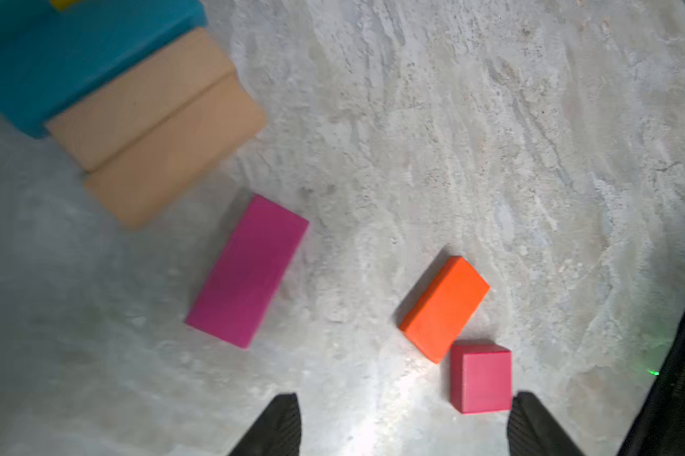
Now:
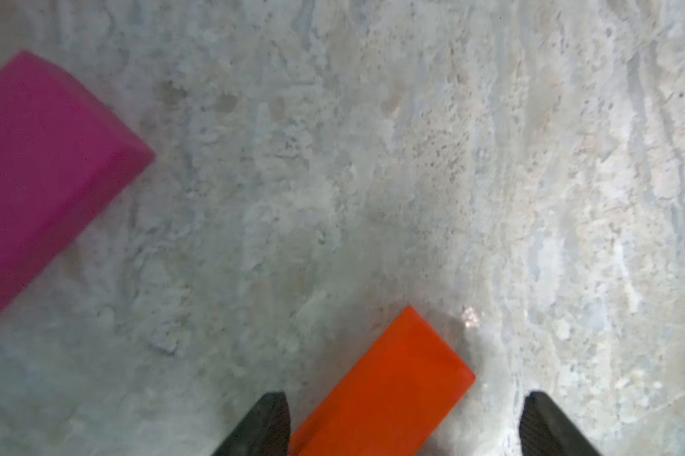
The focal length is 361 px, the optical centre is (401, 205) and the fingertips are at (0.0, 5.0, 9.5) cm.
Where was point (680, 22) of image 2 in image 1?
[531, 76]
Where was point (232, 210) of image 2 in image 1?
[348, 241]
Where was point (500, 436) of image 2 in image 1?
[509, 315]
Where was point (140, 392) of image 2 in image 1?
[331, 346]
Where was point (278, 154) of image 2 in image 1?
[361, 206]
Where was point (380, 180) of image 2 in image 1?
[412, 203]
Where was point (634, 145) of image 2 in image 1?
[528, 145]
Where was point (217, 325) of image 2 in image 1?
[357, 301]
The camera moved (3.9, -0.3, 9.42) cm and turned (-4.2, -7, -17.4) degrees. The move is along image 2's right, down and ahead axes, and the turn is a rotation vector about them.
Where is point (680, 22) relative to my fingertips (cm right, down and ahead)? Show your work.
Match in image 1: (531, 76)
Lens distortion: small
With the camera's turn undone = (531, 76) rotated by (4.2, 7, 17.4) degrees = (628, 93)
Shift in y = 93 - 22 = 71 px
Pixels from centre = 93 - 205 = -112 px
Depth = (focal length * move down - pixels from centre * move ahead) / shift = (361 * (-0.3) - (-112) * 9.42) / 71 = (-108.3 - (-1055.04)) / 71 = 946.74 / 71 = 13.3 cm
Right of the camera: about 10.3 cm
Down from the camera: about -6.4 cm
From the fingertips = (right, down, depth) - fingertips = (10.3, -6.4, 13.3) - (0.0, 5.0, 9.5) = (10.3, -11.4, 3.8) cm
Would the fingertips close on that exact spot? no
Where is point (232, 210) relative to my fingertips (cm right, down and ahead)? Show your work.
Match in image 1: (348, 241)
Lens distortion: small
With the camera's turn undone = (348, 241) rotated by (4.2, 7, 17.4) degrees = (388, 204)
Shift in x = 388 - 232 = 156 px
Pixels from centre = 388 - 401 = -13 px
Depth = (focal length * move right - pixels from centre * move ahead) / shift = (361 * 3.9 - (-13) * 9.42) / 156 = (1407.9 - (-122.46)) / 156 = 1530.36 / 156 = 9.8 cm
Right of the camera = (x - centre x) * depth / focal length = (232 - 401) * 9.8 / 361 = -4.6 cm
Down from the camera = (y - centre y) * depth / focal length = (210 - 205) * 9.8 / 361 = 0.1 cm
From the fingertips = (right, down, depth) - fingertips = (-4.6, 0.1, 9.8) - (0.0, 5.0, 9.5) = (-4.6, -4.9, 0.3) cm
Would the fingertips close on that exact spot? no
